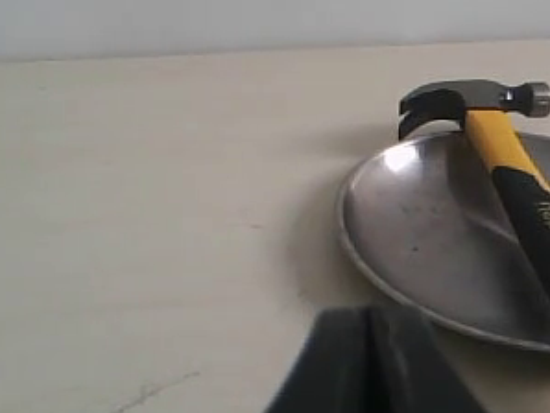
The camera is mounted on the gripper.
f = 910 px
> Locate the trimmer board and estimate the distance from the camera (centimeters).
no trimmer board visible
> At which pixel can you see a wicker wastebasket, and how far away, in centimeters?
no wicker wastebasket visible
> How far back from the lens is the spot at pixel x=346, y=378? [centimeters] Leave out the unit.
9.6
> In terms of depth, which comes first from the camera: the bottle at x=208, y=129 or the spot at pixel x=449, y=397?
no bottle in this image
